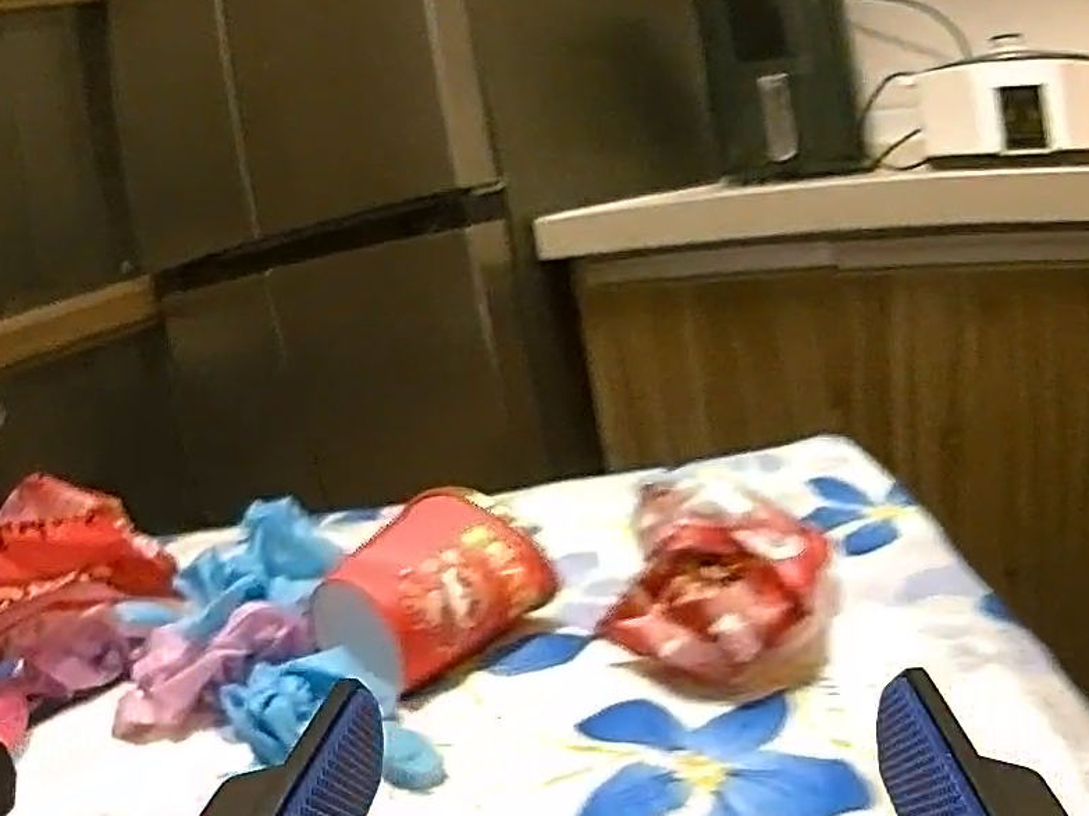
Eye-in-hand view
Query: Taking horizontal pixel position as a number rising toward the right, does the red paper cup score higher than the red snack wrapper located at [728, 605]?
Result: No.
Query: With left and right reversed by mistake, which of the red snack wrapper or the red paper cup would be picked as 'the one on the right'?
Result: The red paper cup.
